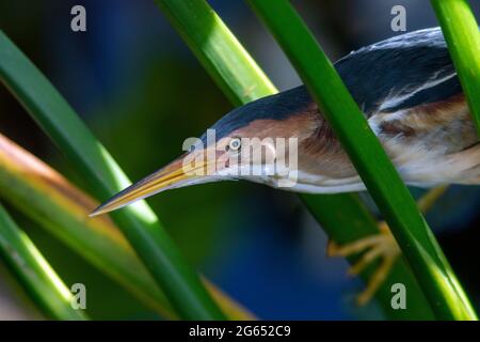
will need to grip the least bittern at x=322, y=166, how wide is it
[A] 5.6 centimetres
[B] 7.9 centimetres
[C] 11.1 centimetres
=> B
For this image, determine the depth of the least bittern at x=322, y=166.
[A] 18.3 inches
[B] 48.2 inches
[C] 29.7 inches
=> A
